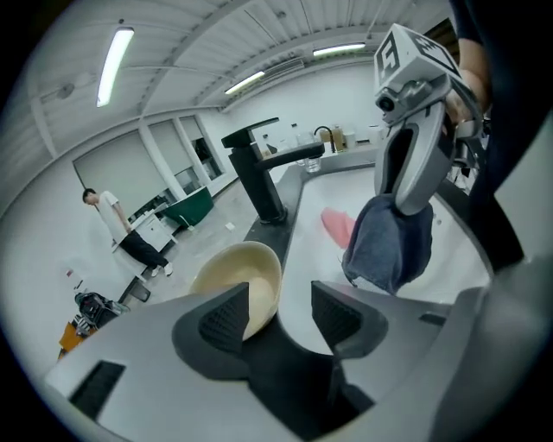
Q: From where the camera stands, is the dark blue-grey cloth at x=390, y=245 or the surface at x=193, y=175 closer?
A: The dark blue-grey cloth at x=390, y=245
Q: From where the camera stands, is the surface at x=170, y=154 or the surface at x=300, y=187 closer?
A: The surface at x=300, y=187
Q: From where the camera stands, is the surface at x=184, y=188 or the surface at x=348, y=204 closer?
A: The surface at x=348, y=204
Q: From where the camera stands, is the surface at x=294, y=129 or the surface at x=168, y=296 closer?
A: The surface at x=168, y=296
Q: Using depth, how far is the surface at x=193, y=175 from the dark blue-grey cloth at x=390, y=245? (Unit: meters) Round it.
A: 4.2 m
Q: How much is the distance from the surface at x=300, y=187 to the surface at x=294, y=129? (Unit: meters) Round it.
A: 4.7 m
